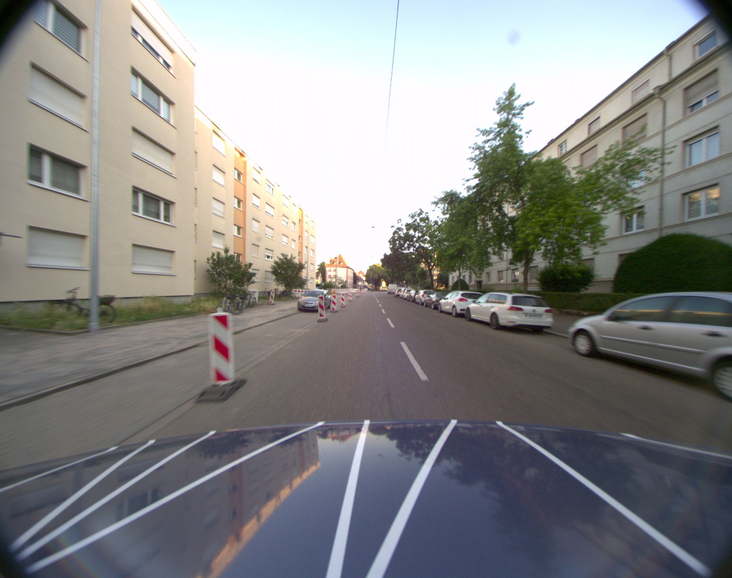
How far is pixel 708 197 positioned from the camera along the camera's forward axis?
14.1 meters

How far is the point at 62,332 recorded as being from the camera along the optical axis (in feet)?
24.6

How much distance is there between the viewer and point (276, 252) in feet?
110

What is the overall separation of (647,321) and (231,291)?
2252 centimetres

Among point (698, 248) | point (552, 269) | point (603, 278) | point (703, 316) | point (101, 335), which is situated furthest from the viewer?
point (603, 278)

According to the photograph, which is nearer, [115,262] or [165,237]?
[115,262]

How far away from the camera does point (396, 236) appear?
42.9 meters

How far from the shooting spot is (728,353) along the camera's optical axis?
3.45 meters

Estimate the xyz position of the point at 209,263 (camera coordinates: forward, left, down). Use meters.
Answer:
(21.11, 12.96, -2.36)

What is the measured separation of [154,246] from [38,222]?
4444mm

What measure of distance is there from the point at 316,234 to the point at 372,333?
46.1 metres

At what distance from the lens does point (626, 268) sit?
1182 cm

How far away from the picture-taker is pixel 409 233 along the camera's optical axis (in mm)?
37474

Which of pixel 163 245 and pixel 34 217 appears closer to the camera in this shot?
pixel 34 217

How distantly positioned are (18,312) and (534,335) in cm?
1709

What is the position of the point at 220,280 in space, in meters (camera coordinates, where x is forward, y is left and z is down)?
(20.60, 11.78, -0.88)

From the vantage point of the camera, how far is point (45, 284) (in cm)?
909

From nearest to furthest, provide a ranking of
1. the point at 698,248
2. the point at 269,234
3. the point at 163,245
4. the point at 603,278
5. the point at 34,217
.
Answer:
the point at 34,217
the point at 698,248
the point at 163,245
the point at 603,278
the point at 269,234

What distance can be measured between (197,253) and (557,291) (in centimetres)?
2657

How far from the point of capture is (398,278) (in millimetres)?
68203

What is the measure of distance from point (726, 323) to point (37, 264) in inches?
685

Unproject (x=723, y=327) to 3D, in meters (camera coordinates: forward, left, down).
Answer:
(3.58, -4.95, 0.50)

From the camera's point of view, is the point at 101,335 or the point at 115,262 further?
the point at 115,262
